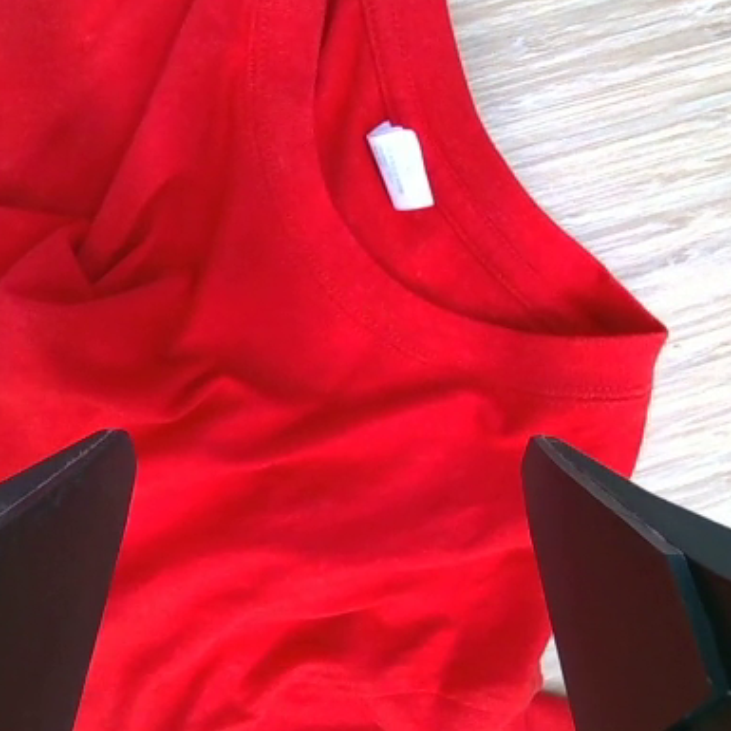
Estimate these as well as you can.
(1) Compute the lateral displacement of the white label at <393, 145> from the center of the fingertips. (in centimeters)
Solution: Just about 2.1 centimeters right.
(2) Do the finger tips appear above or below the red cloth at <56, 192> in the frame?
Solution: In the frame, the finger tips are below the red cloth at <56, 192>.
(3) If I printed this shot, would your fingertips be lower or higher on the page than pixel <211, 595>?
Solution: The fingertips are higher in the shot.
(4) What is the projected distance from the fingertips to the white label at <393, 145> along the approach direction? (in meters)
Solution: Roughly 0.126 meters ahead of the tips.
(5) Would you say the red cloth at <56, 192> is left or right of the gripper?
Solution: That's left.
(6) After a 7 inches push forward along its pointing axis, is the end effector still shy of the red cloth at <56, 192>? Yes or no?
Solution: No
